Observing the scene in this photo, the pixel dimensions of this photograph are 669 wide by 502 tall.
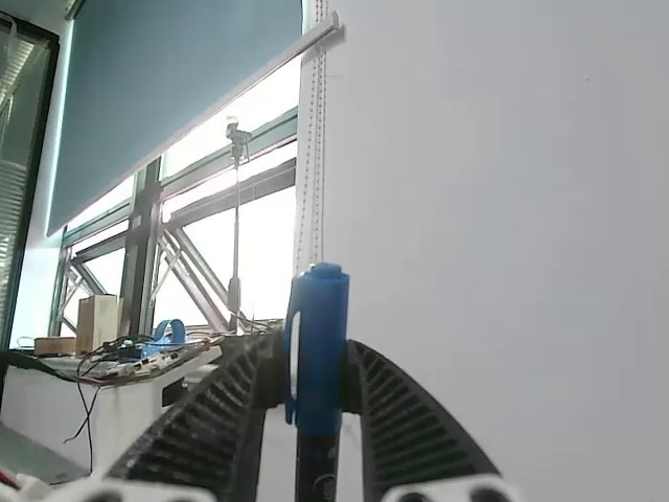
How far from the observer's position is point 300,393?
12.6 cm

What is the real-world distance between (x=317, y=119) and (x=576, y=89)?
401 mm

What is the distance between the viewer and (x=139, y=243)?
1.71 metres

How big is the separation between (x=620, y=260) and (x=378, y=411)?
41.2 centimetres

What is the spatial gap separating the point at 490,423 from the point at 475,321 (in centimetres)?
10.5

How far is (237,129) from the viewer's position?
1.25 m

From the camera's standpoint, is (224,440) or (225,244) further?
(225,244)

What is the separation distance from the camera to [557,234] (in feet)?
1.54

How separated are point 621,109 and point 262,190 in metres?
0.88

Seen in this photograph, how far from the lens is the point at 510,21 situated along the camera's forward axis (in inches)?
21.30

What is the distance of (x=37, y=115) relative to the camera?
248.1 cm

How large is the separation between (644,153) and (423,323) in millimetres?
285

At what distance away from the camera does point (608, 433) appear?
1.347 feet

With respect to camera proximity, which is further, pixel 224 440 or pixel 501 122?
pixel 501 122

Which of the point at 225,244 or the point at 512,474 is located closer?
the point at 512,474

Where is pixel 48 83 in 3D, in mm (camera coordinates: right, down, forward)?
(-1563, -896, 2507)

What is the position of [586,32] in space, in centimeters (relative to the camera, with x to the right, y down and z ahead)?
(24.8, -22.2, 47.9)

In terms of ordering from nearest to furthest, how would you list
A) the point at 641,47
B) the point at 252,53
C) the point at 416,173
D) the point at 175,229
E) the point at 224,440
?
1. the point at 224,440
2. the point at 641,47
3. the point at 416,173
4. the point at 252,53
5. the point at 175,229

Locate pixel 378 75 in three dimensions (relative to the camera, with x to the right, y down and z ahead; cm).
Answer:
(5.2, -25.3, 67.9)

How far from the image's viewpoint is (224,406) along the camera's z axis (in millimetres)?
97

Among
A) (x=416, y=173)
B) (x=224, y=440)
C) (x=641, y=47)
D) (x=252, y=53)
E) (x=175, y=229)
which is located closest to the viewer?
(x=224, y=440)

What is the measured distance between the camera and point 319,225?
72.9cm

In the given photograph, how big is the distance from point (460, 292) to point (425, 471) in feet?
1.54
